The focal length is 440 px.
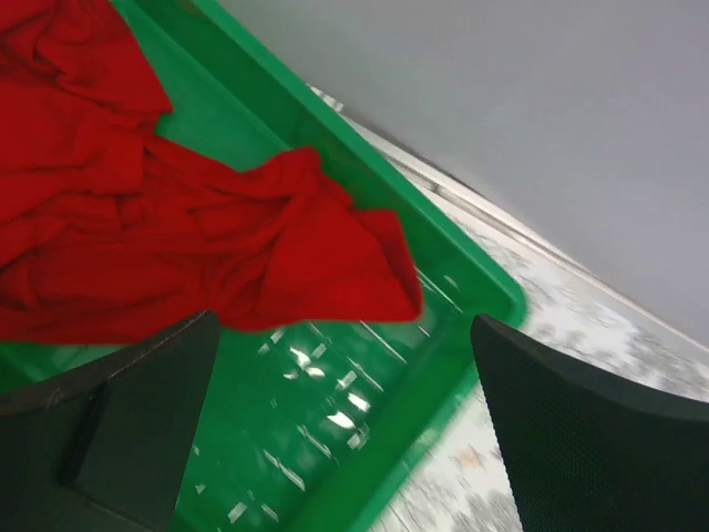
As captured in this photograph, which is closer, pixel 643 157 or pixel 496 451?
pixel 643 157

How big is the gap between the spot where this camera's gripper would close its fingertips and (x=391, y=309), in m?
0.138

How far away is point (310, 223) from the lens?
275 mm

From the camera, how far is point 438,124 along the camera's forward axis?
286mm

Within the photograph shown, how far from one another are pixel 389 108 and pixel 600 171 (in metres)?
0.138

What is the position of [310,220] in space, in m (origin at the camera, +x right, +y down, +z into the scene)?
(-0.022, -0.032, 0.275)

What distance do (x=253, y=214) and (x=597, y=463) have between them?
0.245 meters

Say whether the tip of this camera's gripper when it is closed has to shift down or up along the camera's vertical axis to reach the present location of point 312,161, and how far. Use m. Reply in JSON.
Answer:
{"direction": "up", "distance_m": 0.088}

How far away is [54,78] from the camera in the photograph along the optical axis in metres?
0.276

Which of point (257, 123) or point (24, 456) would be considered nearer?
point (24, 456)

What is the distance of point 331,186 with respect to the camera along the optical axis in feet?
0.946

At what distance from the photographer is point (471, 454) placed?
30.2 cm

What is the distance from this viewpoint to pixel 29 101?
25.6 centimetres

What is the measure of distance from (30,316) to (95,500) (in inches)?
7.45

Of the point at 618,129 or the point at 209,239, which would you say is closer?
the point at 618,129

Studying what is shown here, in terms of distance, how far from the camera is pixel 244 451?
0.270 meters

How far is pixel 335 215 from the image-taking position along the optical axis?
0.278m

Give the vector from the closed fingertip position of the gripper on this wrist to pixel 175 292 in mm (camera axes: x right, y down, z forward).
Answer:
(-99, -5, 107)

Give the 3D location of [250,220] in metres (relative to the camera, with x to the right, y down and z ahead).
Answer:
(-0.062, -0.033, 0.284)

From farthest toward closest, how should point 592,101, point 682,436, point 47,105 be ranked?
point 47,105, point 592,101, point 682,436

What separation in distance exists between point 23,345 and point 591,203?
1.188 ft

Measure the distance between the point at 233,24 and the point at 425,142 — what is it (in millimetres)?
146

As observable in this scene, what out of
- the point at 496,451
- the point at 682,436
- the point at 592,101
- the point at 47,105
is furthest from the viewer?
the point at 496,451

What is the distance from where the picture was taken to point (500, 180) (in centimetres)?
30.3

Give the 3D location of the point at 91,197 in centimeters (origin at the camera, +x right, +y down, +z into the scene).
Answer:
(-14.9, -4.2, 25.2)

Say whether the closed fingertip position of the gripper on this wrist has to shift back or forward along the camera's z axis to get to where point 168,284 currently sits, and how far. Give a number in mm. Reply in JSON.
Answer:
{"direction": "forward", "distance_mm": 101}

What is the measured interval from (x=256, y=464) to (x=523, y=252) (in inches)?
9.72
